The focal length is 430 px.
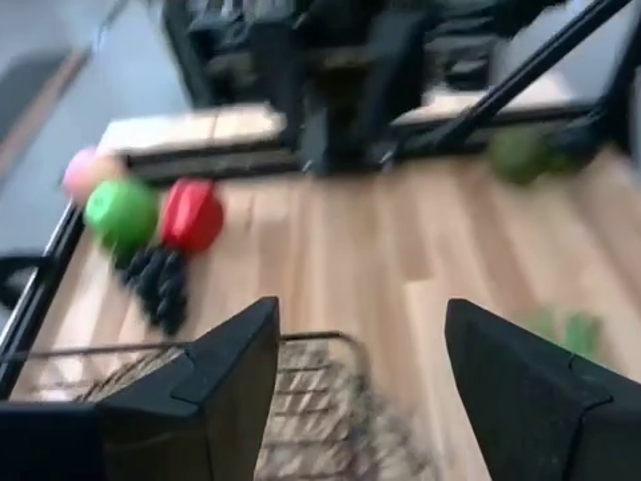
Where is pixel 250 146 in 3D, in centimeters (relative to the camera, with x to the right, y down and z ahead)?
(-10.6, -14.3, 66.0)

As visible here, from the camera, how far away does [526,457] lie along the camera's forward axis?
0.228ft

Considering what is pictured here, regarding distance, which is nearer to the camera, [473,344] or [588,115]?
[473,344]

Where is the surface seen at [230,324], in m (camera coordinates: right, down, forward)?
(-0.018, 0.017, 0.089)

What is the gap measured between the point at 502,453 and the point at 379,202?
50.1 cm

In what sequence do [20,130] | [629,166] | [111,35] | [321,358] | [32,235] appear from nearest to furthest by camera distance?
[321,358] < [629,166] < [32,235] < [20,130] < [111,35]

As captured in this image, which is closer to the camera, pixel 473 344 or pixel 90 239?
pixel 473 344

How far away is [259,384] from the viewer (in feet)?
0.281

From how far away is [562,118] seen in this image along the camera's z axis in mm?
623

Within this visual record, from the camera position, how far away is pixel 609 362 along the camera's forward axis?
391 mm

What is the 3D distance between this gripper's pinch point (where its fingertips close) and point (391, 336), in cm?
34.1

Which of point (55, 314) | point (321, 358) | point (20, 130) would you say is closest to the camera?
point (321, 358)

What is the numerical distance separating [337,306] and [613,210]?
0.360 m

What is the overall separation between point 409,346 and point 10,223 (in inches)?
85.36

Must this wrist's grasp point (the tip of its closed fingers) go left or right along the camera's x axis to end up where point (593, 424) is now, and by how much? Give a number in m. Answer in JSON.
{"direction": "right", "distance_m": 0.022}

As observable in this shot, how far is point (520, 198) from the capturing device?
54.6cm

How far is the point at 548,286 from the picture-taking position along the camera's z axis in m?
0.454

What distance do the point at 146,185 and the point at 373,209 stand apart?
0.330 m

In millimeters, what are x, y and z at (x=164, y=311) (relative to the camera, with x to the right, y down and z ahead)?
(-165, 76, 462)

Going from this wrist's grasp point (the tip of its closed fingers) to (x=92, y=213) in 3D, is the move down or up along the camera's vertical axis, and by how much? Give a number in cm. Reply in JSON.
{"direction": "up", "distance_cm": 5.2}

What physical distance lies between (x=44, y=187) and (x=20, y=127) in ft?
2.385

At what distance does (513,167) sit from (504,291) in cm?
17.9

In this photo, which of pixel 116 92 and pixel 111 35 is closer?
pixel 116 92

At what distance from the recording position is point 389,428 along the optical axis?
0.364m

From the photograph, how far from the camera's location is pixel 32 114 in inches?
105.48

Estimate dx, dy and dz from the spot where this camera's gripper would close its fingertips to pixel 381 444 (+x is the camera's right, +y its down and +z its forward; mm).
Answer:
(38, 149, 246)

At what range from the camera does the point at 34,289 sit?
50.6 centimetres
